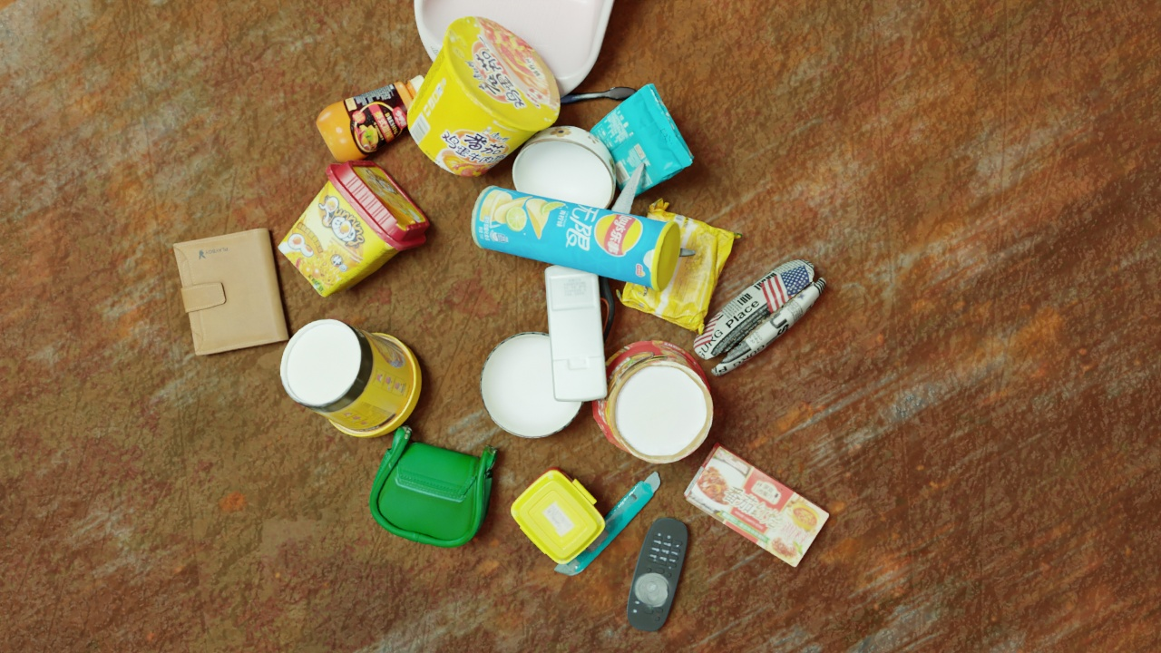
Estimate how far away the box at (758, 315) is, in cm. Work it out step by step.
Opposite edges: (703, 359), (814, 266)
Real span ≈ 16.2 cm
Apparent span = √((814 − 703)² + (359 − 266)²) = 145 px
Focal length ≈ 830 px
Depth = focal length × real span / apparent span = 830 × 16.2 / 145 = 92.7 cm
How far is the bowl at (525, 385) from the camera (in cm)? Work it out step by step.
Opposite edges: (503, 340), (550, 435)
Real span ≈ 11.9 cm
Apparent span = √((550 − 503)² + (435 − 340)²) = 106 px
Depth = focal length × real span / apparent span = 830 × 11.9 / 106 = 93.2 cm
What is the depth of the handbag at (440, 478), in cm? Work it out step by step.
Opposite edges: (375, 476), (488, 504)
Real span ≈ 13.2 cm
Apparent span = √((488 − 375)² + (504 − 476)²) = 116 px
Depth = focal length × real span / apparent span = 830 × 13.2 / 116 = 94.4 cm
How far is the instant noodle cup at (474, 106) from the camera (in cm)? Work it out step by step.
Opposite edges: (515, 34), (450, 173)
Real span ≈ 16.0 cm
Apparent span = √((515 − 450)² + (173 − 34)²) = 153 px
Depth = focal length × real span / apparent span = 830 × 16.0 / 153 = 86.8 cm
